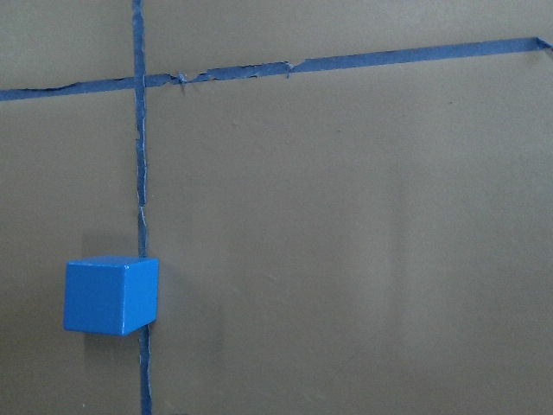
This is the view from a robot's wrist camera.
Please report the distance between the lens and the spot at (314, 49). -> Approximately 12.3 in
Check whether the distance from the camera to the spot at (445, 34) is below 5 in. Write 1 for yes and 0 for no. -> 0
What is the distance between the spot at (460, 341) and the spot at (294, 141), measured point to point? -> Approximately 7.6 in
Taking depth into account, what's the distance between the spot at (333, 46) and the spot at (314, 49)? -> Approximately 0.6 in
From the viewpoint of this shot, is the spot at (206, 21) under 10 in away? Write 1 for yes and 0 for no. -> 0
